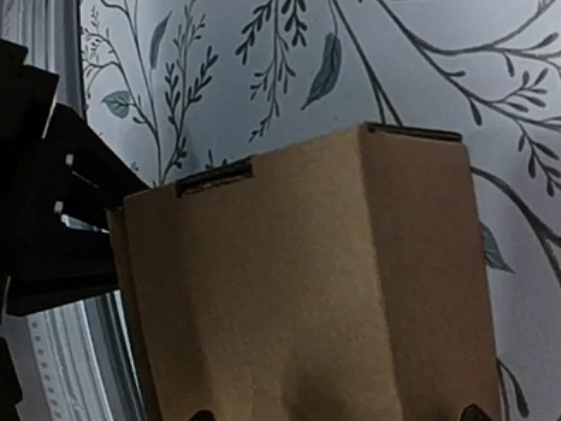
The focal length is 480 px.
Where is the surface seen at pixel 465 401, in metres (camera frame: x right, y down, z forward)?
(0.042, 0.045, 0.102)

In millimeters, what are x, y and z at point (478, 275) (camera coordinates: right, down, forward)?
(51, 17, 117)

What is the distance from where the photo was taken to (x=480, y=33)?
0.119m

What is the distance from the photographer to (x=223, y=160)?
0.191 metres

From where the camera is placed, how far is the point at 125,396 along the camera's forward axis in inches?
11.47

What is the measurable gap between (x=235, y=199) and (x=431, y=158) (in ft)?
0.149

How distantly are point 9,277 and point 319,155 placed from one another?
0.126 m

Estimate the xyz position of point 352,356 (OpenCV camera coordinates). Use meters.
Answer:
(0.013, 0.028, 0.090)

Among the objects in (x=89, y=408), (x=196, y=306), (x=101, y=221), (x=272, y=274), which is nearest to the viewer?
(x=272, y=274)

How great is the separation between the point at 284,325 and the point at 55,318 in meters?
0.285

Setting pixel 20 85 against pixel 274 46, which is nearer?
pixel 20 85

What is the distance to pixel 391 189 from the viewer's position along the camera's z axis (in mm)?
92

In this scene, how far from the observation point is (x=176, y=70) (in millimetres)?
210

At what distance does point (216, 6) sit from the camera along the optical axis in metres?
0.190

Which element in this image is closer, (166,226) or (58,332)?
(166,226)

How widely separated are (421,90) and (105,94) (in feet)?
0.619

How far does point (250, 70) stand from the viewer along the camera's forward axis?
0.584 feet

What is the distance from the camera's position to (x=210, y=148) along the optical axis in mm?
196

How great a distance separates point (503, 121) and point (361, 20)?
57mm

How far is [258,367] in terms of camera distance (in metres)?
0.109

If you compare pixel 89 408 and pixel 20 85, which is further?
pixel 89 408

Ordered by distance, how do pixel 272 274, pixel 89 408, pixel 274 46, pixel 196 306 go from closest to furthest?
pixel 272 274, pixel 196 306, pixel 274 46, pixel 89 408

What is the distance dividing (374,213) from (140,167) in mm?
171
